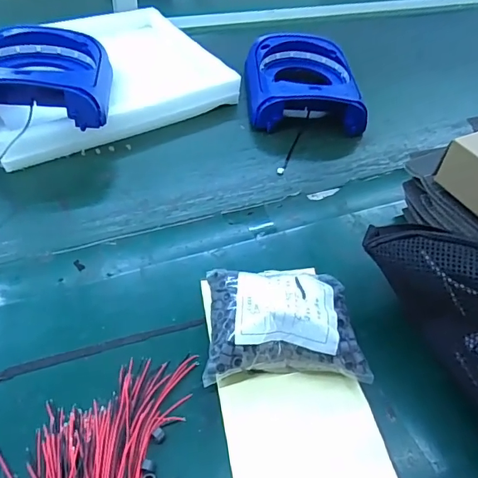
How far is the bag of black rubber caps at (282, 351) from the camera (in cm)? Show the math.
Edge pixels: (202, 376), (374, 376)
Physical span: about 15.1 cm
Span in the image = 374 - 202 = 172 px
Focal length: about 440 px
Depth = focal length * physical span / span in the image = 440 * 15.1 / 172 = 38.6 cm
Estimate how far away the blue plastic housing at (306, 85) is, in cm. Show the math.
Edge pixels: (247, 105), (366, 105)
Physical span: about 18.7 cm
Span in the image = 366 - 247 = 119 px
Depth = focal length * physical span / span in the image = 440 * 18.7 / 119 = 69.1 cm
